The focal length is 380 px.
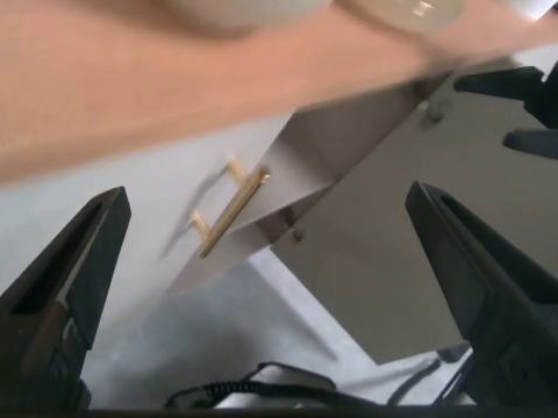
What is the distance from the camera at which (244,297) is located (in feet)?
3.296

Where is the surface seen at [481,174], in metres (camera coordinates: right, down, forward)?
(0.306, -0.052, 0.606)

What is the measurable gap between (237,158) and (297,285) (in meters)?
0.864

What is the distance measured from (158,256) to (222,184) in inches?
4.95

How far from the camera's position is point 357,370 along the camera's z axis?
1079 millimetres

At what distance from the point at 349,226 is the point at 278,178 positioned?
20.5cm

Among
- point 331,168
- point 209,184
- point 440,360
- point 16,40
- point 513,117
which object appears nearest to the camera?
point 16,40

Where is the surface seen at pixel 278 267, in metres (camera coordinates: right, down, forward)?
(-0.004, 0.171, 1.109)

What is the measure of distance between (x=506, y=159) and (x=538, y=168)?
0.041m

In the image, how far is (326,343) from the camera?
1069mm

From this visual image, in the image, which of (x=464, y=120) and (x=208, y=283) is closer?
(x=464, y=120)

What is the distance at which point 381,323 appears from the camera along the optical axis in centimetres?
88.7

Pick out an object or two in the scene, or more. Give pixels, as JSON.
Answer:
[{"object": "door handle", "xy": [228, 209]}]

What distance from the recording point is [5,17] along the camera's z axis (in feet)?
0.328

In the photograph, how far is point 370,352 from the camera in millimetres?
967

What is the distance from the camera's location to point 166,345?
84.3cm

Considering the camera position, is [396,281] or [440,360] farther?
[440,360]

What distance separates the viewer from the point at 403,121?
640mm
